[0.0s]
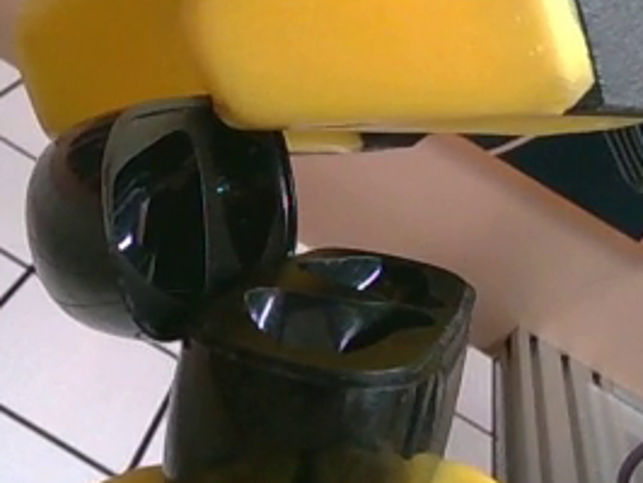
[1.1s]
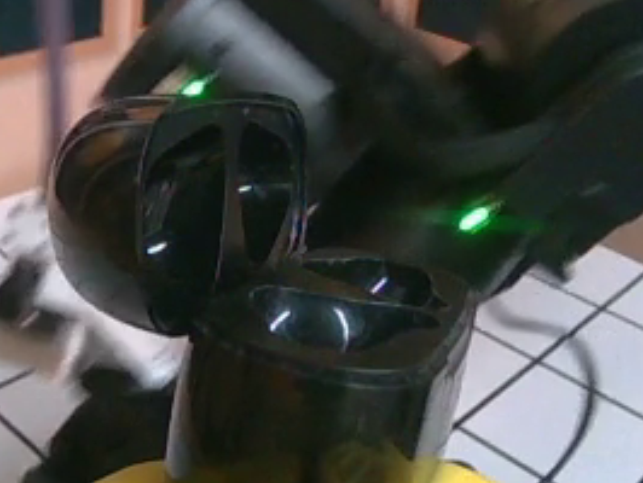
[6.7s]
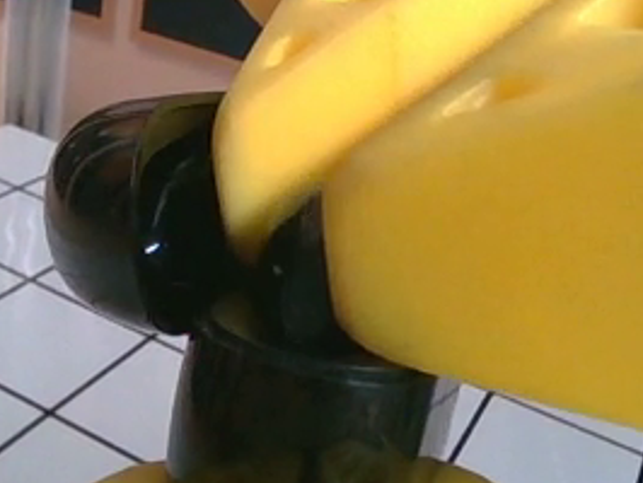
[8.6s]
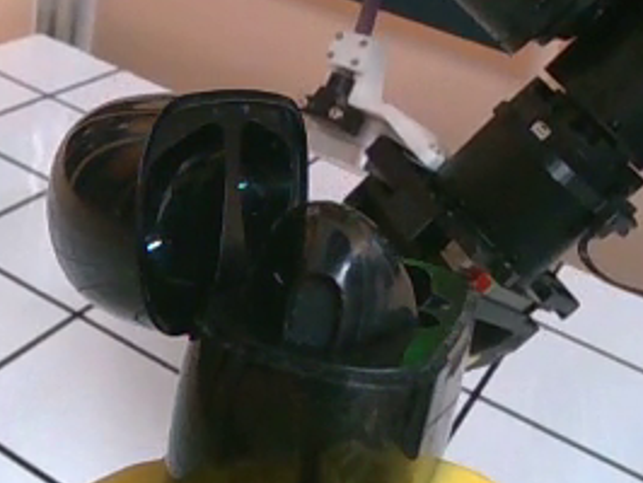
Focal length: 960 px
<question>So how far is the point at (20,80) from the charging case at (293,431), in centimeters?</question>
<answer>73.7 cm</answer>
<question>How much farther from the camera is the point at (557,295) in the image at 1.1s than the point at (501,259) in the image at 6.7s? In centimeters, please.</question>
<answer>66.9 cm</answer>
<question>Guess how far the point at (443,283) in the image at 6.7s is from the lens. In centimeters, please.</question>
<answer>6.9 cm</answer>
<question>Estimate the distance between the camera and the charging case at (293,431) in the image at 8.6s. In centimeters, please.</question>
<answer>7.0 cm</answer>
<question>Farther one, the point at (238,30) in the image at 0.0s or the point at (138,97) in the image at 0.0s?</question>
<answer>The point at (138,97) in the image at 0.0s</answer>
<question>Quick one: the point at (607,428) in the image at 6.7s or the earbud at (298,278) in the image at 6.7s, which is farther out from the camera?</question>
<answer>The point at (607,428) in the image at 6.7s</answer>
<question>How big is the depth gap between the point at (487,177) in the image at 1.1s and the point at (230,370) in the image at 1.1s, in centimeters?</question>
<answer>16.7 cm</answer>
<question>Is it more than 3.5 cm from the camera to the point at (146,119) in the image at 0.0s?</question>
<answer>Yes</answer>
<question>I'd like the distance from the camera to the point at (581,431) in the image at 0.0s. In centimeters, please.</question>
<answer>70.6 cm</answer>
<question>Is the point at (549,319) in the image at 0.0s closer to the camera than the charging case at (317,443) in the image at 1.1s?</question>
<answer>No</answer>
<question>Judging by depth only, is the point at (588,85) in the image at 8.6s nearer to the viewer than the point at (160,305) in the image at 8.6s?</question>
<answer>No</answer>
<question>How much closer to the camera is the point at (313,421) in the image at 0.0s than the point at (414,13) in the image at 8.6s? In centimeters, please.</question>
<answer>67.9 cm</answer>
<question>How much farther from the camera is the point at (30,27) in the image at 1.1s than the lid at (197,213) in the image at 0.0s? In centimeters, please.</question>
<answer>64.3 cm</answer>
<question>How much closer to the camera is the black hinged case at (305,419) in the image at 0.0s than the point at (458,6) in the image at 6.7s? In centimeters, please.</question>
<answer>2.5 cm</answer>
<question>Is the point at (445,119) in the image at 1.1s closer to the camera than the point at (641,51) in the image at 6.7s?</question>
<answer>No</answer>
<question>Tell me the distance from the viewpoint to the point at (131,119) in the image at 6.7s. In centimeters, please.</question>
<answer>7.8 cm</answer>
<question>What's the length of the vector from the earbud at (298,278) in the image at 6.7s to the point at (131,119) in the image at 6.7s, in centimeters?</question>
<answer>2.0 cm</answer>
